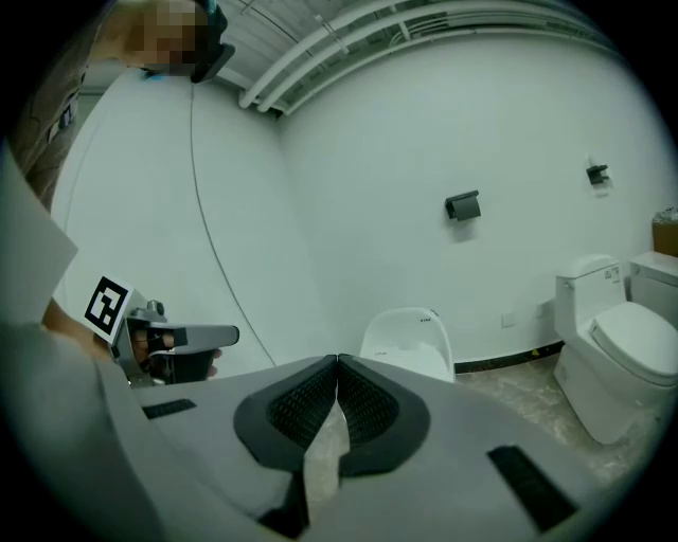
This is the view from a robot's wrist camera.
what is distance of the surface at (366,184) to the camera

99 cm

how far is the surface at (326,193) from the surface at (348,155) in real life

33 cm

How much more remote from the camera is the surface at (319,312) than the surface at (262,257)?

30 cm

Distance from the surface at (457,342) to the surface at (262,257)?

133 cm

